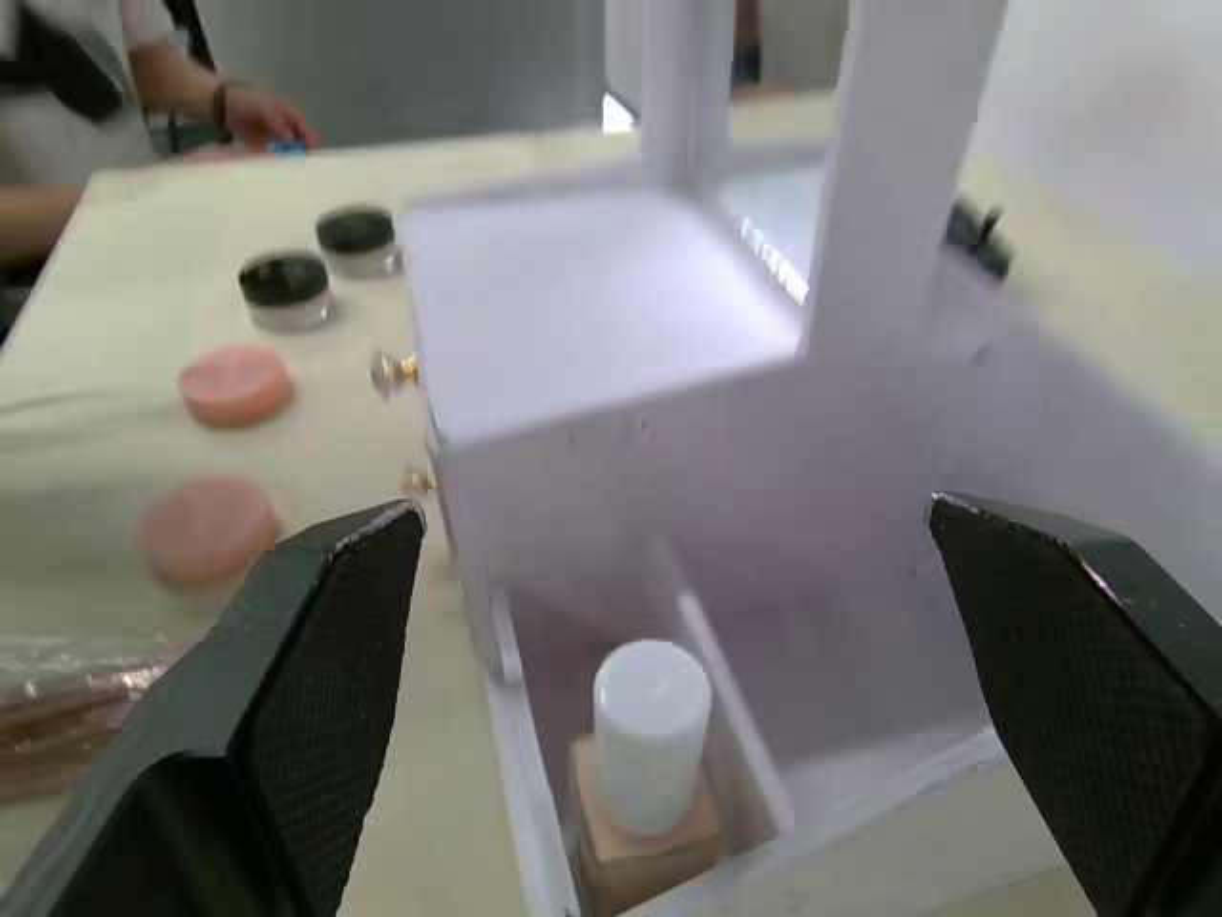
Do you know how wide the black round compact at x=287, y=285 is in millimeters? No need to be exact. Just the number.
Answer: 49
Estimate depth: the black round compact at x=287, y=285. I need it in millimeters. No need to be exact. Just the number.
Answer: 455
